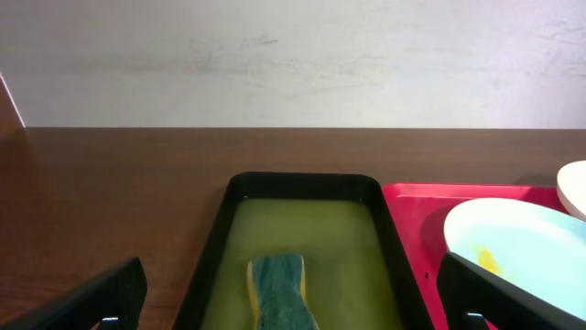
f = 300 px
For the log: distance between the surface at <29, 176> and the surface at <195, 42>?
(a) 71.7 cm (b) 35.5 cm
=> (b)
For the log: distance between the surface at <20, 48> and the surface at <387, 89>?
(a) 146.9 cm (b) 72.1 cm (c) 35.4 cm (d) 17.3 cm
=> (b)
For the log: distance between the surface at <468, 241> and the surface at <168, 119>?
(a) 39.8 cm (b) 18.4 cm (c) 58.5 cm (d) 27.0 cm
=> (c)
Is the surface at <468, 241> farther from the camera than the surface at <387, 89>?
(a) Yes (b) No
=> (b)
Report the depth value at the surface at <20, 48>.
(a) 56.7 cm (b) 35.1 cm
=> (a)
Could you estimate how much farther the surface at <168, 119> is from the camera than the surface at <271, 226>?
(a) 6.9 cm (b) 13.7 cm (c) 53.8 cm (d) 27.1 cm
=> (d)
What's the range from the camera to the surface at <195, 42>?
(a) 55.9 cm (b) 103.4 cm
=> (a)
